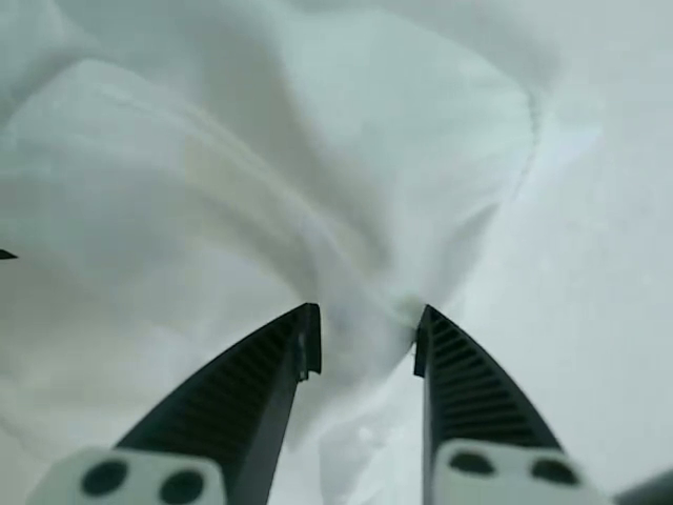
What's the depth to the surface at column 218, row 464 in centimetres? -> Maybe 7.7 cm.
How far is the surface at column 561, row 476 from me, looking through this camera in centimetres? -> The camera is 7.3 cm from the surface at column 561, row 476.
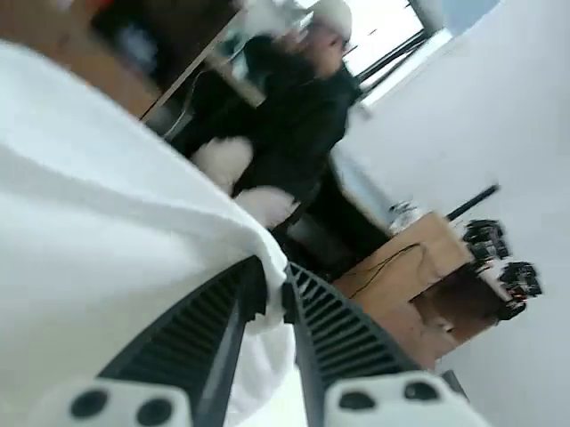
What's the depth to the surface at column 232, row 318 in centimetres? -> Maybe 10.3 cm.
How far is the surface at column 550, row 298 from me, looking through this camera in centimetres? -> The camera is 235.8 cm from the surface at column 550, row 298.
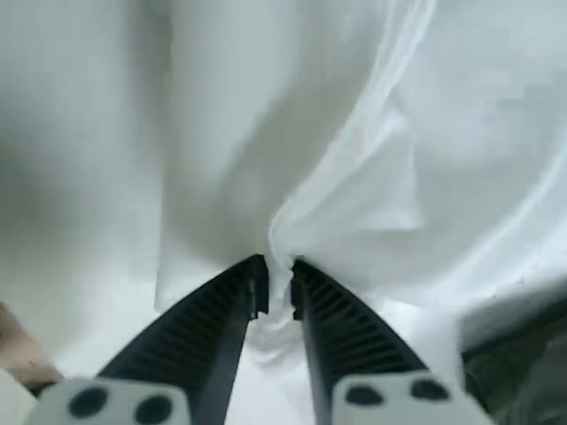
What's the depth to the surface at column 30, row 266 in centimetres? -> Maybe 12.8 cm.
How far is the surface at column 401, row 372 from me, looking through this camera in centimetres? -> The camera is 8.3 cm from the surface at column 401, row 372.
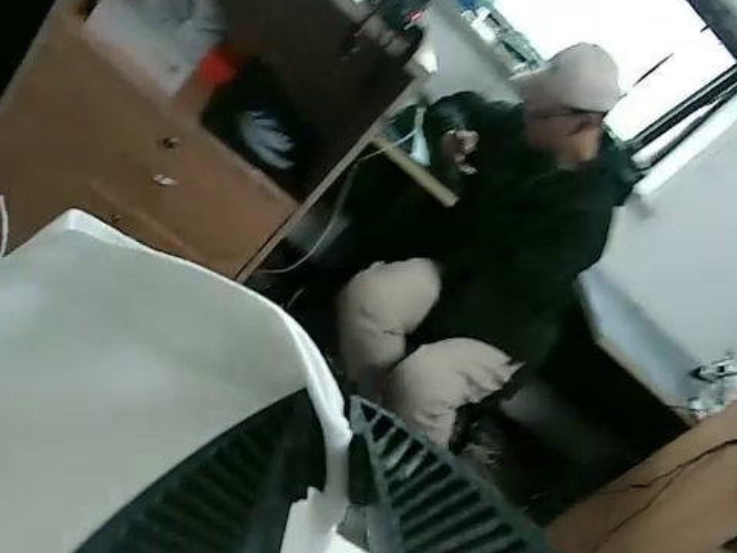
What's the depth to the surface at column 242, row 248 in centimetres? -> Maybe 150.0 cm.
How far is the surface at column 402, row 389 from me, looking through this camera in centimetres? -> The camera is 142.4 cm from the surface at column 402, row 389.
